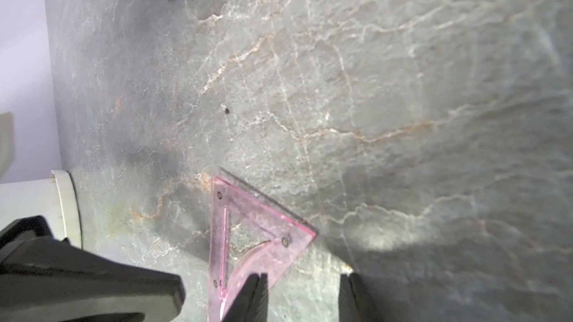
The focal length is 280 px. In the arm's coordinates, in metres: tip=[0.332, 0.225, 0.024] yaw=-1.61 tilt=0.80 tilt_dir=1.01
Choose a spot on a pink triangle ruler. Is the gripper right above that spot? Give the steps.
Pink triangle ruler: at (286, 234)
Where the gripper would land: (329, 271)
Gap right in the picture ≈ -0.023 m
Gap up in the picture ≈ 0.007 m
Picture right, in the arm's axes = (cos(yaw), sin(yaw)) = (cos(-1.61), sin(-1.61)) = (-0.039, -0.999)
Picture up, in the arm's axes = (-sin(yaw), cos(yaw)) = (0.999, -0.039)
Move = gap right * picture right + gap up * picture up = -0.023 * (-0.039, -0.999) + 0.007 * (0.999, -0.039) = (0.008, 0.023) m
Goal = tip + move = (0.332, 0.225) + (0.008, 0.023) = (0.340, 0.248) m
Length of the move = sqrt(0.008^2 + 0.023^2) = 0.024 m
Lined up (within 0.02 m)? 0.024 >= 0.02, so no
